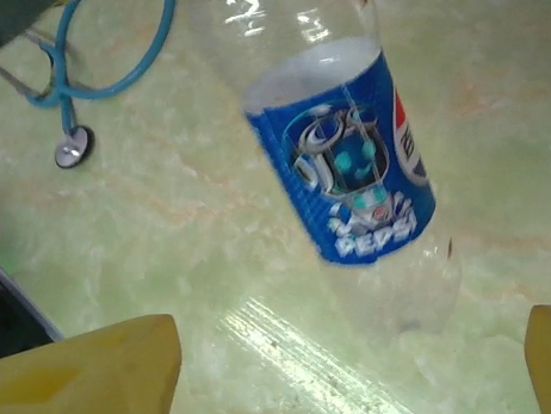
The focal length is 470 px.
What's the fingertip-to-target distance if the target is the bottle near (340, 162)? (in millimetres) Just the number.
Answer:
79
